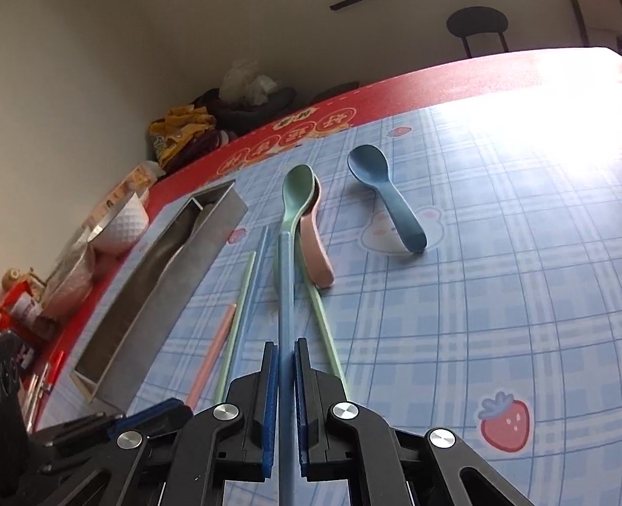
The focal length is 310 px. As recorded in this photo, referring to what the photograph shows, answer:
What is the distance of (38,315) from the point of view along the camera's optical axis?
426 mm

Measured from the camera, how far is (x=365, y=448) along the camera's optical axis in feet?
0.198

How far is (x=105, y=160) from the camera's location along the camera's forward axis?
34.07 inches

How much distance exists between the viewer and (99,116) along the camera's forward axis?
846 mm

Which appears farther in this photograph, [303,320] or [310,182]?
[310,182]

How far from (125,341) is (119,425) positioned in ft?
0.283

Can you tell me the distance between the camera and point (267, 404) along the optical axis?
0.082 metres

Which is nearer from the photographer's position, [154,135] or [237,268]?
[237,268]

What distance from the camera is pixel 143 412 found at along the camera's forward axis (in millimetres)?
168

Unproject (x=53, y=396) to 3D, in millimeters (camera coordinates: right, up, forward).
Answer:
(-395, -214, 311)

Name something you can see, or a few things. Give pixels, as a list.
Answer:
- blue chopstick [285, 297]

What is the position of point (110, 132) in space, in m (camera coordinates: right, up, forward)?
(-0.715, 0.462, 0.886)

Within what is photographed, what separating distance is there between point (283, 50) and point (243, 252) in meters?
1.162

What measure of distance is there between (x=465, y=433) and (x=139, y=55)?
155.1cm

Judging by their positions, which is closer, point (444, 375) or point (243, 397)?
point (243, 397)

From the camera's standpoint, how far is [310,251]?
0.738 ft

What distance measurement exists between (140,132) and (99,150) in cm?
20.8

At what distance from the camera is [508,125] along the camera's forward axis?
0.245m
